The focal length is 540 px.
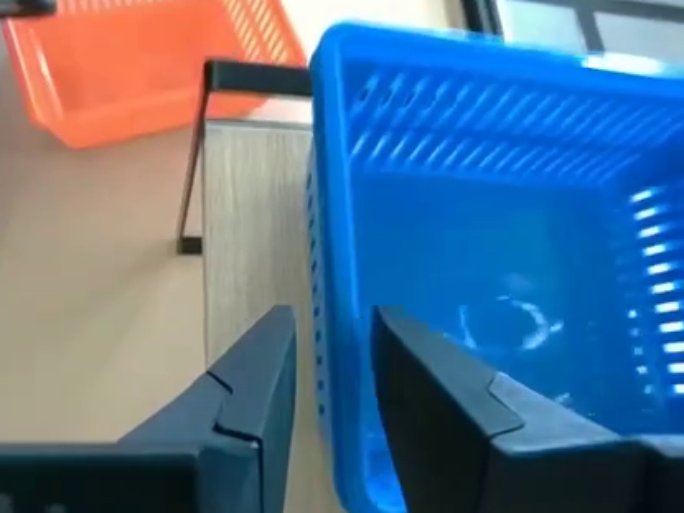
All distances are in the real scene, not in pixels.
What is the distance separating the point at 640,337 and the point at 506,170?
7.3cm

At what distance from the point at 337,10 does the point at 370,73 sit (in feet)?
0.955

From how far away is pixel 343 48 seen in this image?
0.430 feet

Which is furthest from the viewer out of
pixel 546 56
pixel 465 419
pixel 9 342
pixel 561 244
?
pixel 9 342

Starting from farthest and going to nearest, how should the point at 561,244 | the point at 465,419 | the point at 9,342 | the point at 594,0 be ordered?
the point at 594,0, the point at 9,342, the point at 561,244, the point at 465,419

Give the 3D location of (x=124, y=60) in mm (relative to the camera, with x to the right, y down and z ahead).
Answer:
(-140, -126, 331)

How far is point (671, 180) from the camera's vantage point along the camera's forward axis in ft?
0.626

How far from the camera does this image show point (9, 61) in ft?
1.011

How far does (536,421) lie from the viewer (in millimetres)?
65

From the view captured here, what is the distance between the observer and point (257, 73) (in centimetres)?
15.6

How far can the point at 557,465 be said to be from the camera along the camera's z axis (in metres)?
0.051

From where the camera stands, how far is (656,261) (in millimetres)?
194

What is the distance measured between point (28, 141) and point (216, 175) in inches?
7.60

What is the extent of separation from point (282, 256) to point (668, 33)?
7.341 feet

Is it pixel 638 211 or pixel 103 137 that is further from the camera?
pixel 103 137

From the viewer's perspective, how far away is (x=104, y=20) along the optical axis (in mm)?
333

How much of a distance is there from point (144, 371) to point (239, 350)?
0.770ft

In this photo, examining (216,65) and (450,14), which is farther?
(450,14)

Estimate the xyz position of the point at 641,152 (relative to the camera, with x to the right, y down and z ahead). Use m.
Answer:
(0.100, -0.035, 0.187)

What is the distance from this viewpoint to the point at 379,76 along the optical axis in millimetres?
141

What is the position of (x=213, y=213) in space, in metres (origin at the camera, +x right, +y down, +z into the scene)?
(-0.043, -0.014, 0.174)

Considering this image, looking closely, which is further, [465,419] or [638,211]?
[638,211]

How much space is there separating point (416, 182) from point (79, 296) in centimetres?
20.6
